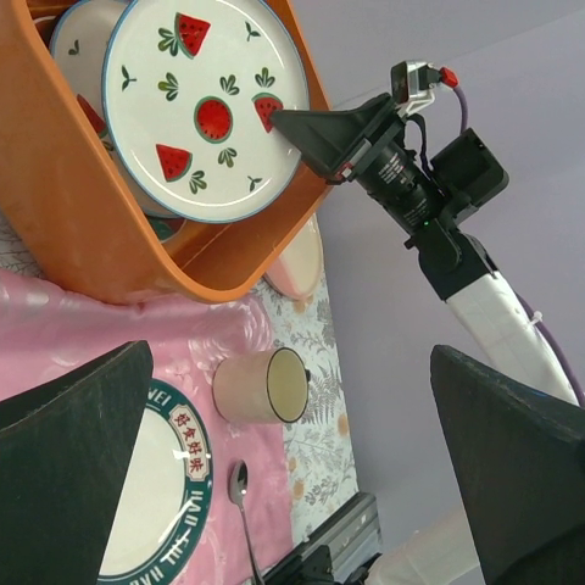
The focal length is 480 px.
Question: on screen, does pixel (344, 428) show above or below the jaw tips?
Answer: below

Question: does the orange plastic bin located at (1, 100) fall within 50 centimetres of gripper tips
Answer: yes

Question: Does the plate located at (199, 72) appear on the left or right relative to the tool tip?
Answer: left

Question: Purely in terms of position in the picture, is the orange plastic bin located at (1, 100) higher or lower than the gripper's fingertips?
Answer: higher

